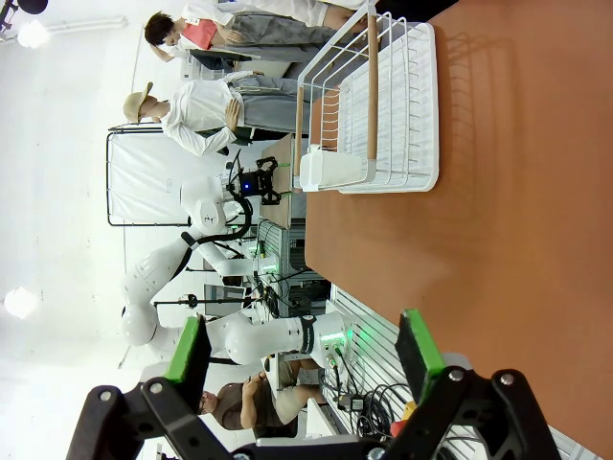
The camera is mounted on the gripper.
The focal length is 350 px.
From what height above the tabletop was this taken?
37.2 cm

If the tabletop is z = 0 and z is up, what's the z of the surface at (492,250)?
0.0 cm

